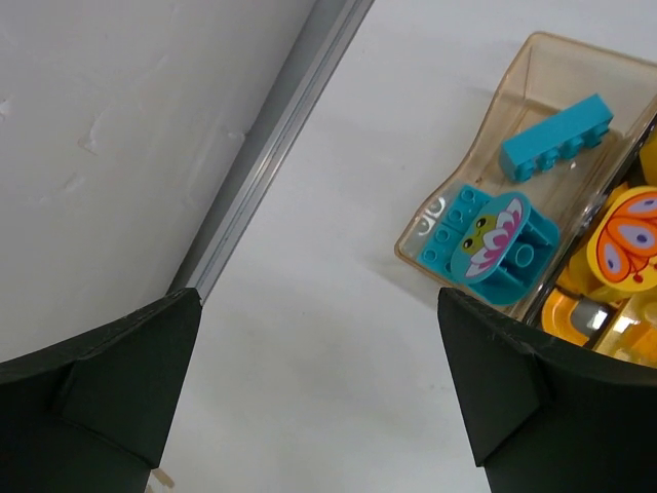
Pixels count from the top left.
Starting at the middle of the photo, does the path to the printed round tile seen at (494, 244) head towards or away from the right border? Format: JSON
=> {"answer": "towards"}
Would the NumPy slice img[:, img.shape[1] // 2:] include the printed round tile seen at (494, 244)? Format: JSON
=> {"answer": "yes"}
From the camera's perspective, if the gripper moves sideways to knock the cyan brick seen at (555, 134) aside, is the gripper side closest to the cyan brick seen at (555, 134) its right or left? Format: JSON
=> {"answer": "right"}
